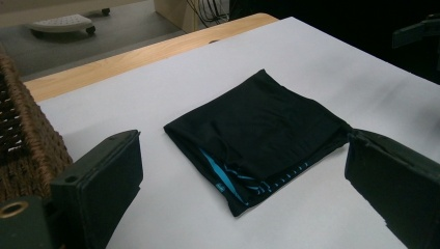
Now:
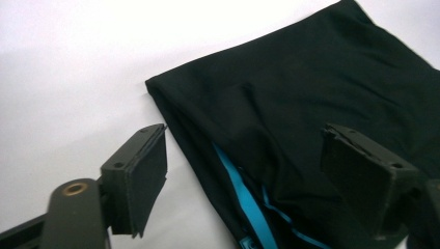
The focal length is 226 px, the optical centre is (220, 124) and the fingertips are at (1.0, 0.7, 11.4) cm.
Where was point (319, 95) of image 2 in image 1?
[248, 120]
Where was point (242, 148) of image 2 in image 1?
[211, 146]
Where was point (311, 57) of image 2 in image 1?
[245, 102]
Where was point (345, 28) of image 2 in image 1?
[260, 85]
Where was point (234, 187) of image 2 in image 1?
[210, 164]
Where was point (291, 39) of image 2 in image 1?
[234, 95]
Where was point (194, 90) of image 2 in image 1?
[187, 126]
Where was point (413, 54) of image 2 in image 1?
[292, 93]
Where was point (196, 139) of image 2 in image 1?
[191, 148]
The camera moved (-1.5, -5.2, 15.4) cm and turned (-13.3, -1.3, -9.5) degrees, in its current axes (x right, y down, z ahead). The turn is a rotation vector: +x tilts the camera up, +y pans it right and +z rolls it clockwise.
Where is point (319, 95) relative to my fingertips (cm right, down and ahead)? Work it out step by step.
In image 1: (248, 120)
Lens distortion: small
Without the rotation = (248, 120) rotated by (13.3, 1.3, 9.5) degrees = (259, 72)
Shift in x = 259 - 319 = -60 px
Pixels from centre = 259 - 220 = 39 px
Depth = (focal length · move right - pixels from centre · move ahead) / shift = (226 · (-1.5) - 39 · 15.4) / (-60) = (-339 - 600.6) / (-60) = -939.6 / (-60) = 15.7 cm
Right of the camera = (x - centre x) · depth / focal length = (319 - 220) · 15.7 / 226 = 6.9 cm
Down from the camera = (y - centre y) · depth / focal length = (95 - 124) · 15.7 / 226 = -2.0 cm
From the fingertips = (right, down, depth) - fingertips = (6.9, -2.0, 15.7) - (1.0, 0.7, 11.4) = (5.9, -2.7, 4.3) cm
Between the fingers? no
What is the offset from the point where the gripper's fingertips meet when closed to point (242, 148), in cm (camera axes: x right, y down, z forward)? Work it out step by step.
In image 1: (211, 146)
Lens distortion: small
Without the rotation = (211, 146) rotated by (13.3, 1.3, 9.5) degrees = (217, 92)
Shift in y = 92 - 148 = -56 px
Pixels from centre = 92 - 124 = -32 px
Depth = (focal length · move down - pixels from centre · move ahead) / shift = (226 · (-5.2) - (-32) · 15.4) / (-56) = (-1175.2 - (-492.8)) / (-56) = -682.4 / (-56) = 12.2 cm
Right of the camera = (x - centre x) · depth / focal length = (242 - 220) · 12.2 / 226 = 1.2 cm
Down from the camera = (y - centre y) · depth / focal length = (148 - 124) · 12.2 / 226 = 1.3 cm
From the fingertips = (right, down, depth) - fingertips = (1.2, 1.3, 12.2) - (1.0, 0.7, 11.4) = (0.2, 0.6, 0.8) cm
Between the fingers? maybe
